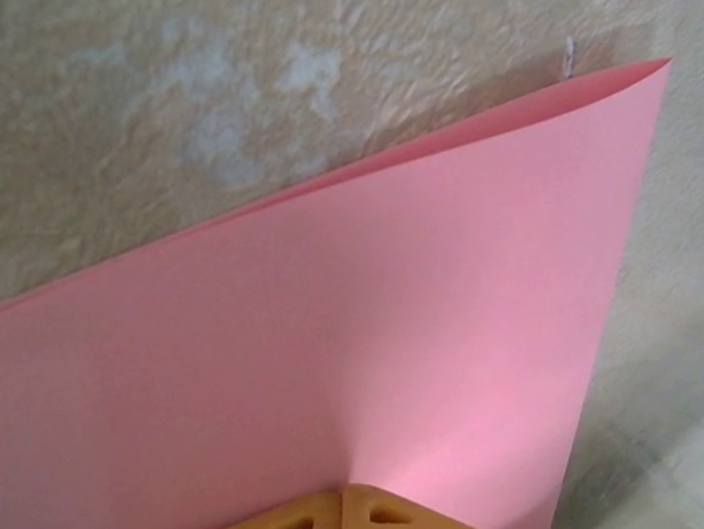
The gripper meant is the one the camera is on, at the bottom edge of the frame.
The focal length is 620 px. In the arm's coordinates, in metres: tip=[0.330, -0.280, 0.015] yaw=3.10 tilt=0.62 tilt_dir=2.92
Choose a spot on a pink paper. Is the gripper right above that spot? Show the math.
Pink paper: at (386, 324)
Going straight down, the gripper lands at: (334, 511)
Offset right in the image ~ 0.006 m
Offset up in the image ~ 0.034 m
Image right, in the arm's axes = (cos(yaw), sin(yaw)) = (cos(3.10), sin(3.10)) = (-0.999, 0.042)
Image up, in the arm's axes = (-sin(yaw), cos(yaw)) = (-0.042, -0.999)
Move = offset right * image right + offset up * image up = 0.006 * (-0.999, 0.042) + 0.034 * (-0.042, -0.999) = (-0.007, -0.034) m
Target = tip + move = (0.330, -0.280) + (-0.007, -0.034) = (0.323, -0.314) m
Distance to move = sqrt((-0.007)**2 + (-0.034)**2) = 0.035 m
Lined up (within 0.02 m)? 0.035 >= 0.02, so no
